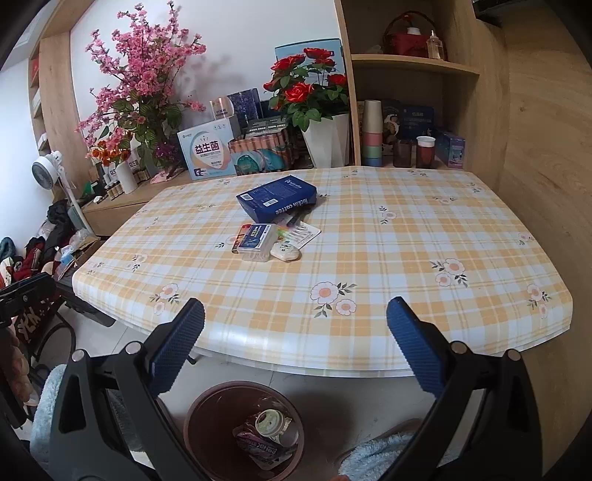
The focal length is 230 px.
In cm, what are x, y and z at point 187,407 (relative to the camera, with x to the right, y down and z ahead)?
(-38.3, 59.4, 56.1)

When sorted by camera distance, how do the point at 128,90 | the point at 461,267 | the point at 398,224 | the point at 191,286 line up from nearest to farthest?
the point at 461,267, the point at 191,286, the point at 398,224, the point at 128,90

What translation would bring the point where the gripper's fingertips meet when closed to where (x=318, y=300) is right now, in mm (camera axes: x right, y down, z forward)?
(28, 50, 173)

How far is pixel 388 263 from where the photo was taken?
1.096 feet

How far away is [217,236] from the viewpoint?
470mm

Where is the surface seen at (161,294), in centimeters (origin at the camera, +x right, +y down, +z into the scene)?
(-24.0, 10.3, 34.7)

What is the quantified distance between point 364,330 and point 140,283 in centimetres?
41.9

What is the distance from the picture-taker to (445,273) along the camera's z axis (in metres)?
0.294

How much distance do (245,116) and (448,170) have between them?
0.820 metres

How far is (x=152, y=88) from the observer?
757mm

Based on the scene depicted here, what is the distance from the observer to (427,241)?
35.9 centimetres

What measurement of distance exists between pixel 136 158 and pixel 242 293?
4.500 feet

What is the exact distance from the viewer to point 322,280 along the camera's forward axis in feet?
1.086

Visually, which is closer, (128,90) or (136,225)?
(136,225)

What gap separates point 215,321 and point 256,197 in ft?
0.972

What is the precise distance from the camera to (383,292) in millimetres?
293

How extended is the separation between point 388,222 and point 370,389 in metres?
0.528

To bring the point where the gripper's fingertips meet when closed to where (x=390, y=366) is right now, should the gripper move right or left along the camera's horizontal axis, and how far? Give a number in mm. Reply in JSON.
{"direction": "right", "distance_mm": 106}

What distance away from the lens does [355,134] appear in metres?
0.616

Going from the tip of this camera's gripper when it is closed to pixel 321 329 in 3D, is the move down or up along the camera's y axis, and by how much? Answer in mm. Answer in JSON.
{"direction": "down", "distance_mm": 77}

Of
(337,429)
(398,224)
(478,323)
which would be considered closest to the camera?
(478,323)

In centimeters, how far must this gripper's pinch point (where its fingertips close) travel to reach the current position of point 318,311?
17.2

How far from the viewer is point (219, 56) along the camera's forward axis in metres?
0.814

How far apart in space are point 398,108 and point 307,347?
856 mm

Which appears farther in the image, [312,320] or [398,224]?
[398,224]

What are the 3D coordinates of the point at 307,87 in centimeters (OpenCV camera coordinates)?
(3.0, -41.1, 53.0)

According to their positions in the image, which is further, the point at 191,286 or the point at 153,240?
the point at 153,240
